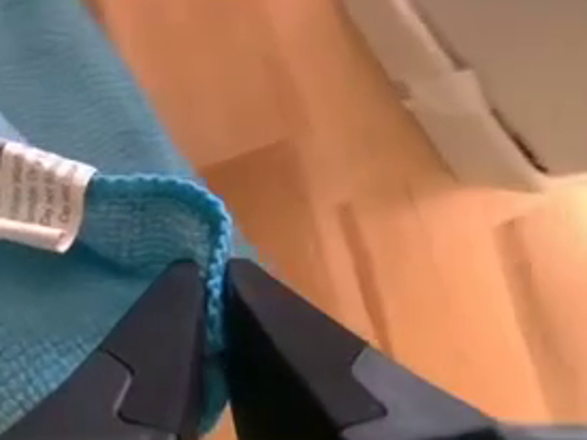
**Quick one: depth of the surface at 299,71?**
About 7.4 inches.

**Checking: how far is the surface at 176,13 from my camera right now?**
About 6.8 inches.

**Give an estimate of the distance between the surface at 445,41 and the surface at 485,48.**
About 0.4 inches.

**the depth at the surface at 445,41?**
About 7.0 inches.

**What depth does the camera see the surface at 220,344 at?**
About 4.0 inches.

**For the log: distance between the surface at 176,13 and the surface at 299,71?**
About 1.5 inches.

